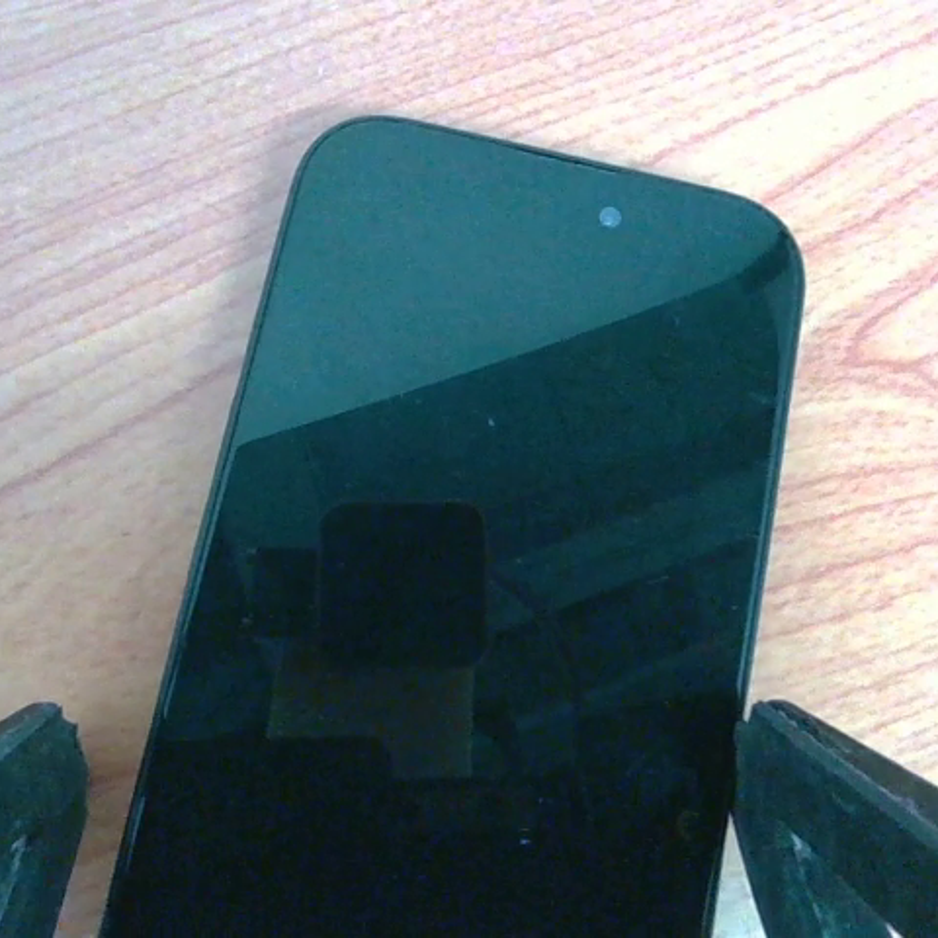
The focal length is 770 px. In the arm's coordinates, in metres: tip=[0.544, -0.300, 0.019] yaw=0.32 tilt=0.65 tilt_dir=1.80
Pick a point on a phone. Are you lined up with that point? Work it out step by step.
Phone: at (452, 698)
Where the gripper would land, going straight down: (406, 750)
Error right in the picture ≈ 0.006 m
Error up in the picture ≈ 0.005 m
Picture right, in the arm's axes = (cos(yaw), sin(yaw)) = (cos(0.32), sin(0.32)) = (0.949, 0.315)
Picture up, in the arm's axes = (-sin(yaw), cos(yaw)) = (-0.315, 0.949)
Move = error right × picture right + error up × picture up = 0.006 × (0.949, 0.315) + 0.005 × (-0.315, 0.949) = (0.004, 0.007) m
Target = tip + move = (0.544, -0.300) + (0.004, 0.007) = (0.548, -0.293) m
Length of the move = √(0.004² + 0.007²) = 0.008 m
Lined up (within 0.02 m)? 0.008 < 0.02, so yes
